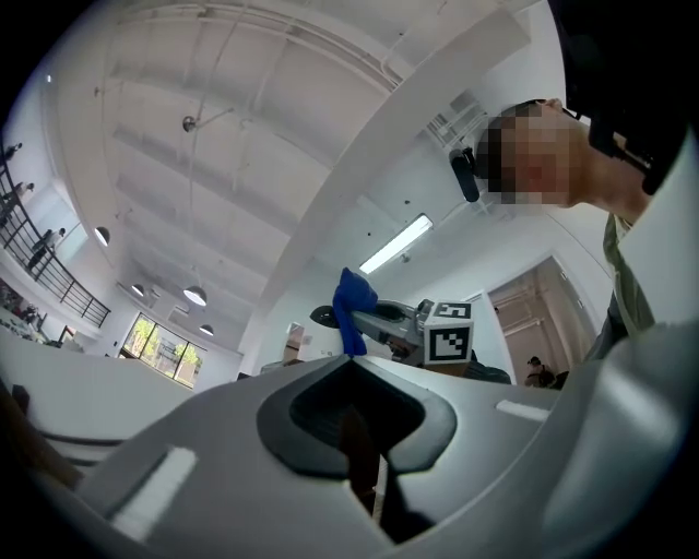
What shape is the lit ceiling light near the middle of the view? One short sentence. It's a long, straight rectangular bar.
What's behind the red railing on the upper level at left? The railing is black, not red; people are behind it.
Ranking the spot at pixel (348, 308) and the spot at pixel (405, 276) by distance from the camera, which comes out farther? The spot at pixel (405, 276).
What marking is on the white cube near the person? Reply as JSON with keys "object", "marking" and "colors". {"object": "cube", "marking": "square fiducial tags", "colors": ["black", "white"]}
